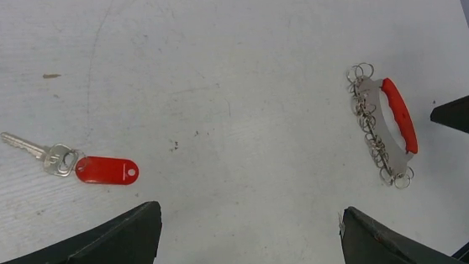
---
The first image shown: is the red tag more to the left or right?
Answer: Left
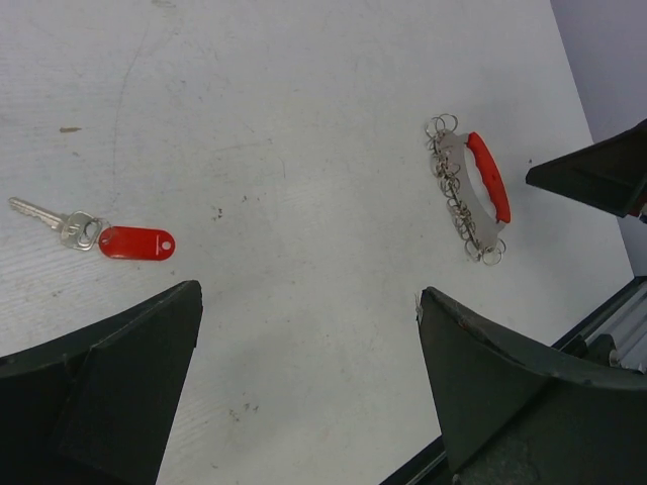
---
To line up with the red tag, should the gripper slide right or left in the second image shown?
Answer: Left
